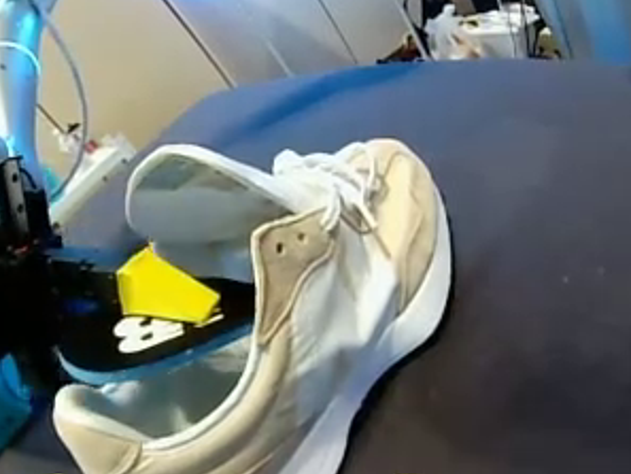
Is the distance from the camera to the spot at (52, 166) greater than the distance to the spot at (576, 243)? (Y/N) Y
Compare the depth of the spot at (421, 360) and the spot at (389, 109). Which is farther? the spot at (389, 109)
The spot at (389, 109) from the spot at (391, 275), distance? approx. 32.8 centimeters
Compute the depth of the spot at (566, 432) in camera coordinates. approx. 16.5 centimeters
